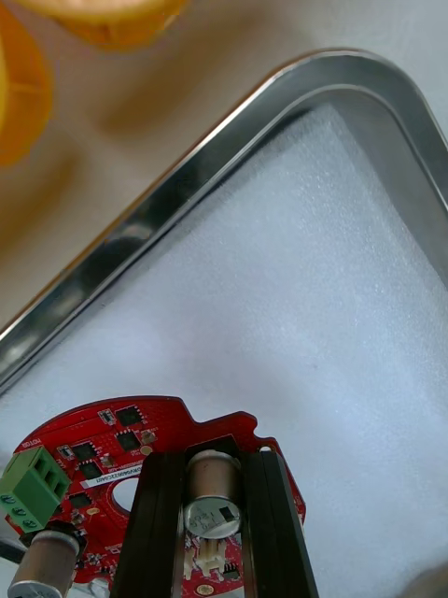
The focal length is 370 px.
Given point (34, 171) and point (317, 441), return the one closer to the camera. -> point (34, 171)
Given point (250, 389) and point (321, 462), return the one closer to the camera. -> point (250, 389)
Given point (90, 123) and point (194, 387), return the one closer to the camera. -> point (90, 123)
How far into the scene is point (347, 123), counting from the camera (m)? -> 0.139
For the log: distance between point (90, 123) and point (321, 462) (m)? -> 0.214
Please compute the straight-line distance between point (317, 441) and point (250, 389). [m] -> 0.059
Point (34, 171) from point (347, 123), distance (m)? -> 0.120
